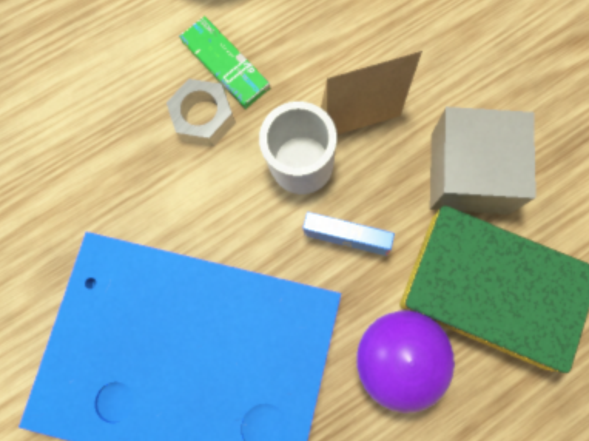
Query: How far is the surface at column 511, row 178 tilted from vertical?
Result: 90°
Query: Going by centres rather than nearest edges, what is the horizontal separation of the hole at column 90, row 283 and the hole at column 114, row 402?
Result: 7.3 centimeters
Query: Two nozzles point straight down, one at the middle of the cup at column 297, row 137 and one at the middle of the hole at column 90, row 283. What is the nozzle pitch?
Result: 15.4 centimeters
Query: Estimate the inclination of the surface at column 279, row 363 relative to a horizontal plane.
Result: 0°
